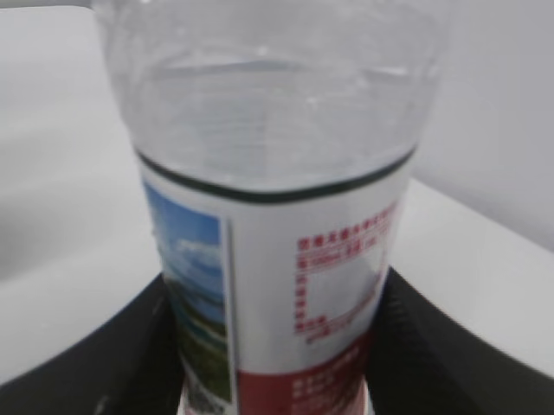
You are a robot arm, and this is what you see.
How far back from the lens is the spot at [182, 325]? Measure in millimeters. 86
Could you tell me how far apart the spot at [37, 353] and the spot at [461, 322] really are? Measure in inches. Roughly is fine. 8
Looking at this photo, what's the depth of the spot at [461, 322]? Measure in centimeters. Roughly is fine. 21
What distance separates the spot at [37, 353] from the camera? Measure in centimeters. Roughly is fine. 18
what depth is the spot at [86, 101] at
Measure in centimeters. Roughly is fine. 40
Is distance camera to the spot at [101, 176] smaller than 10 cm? No
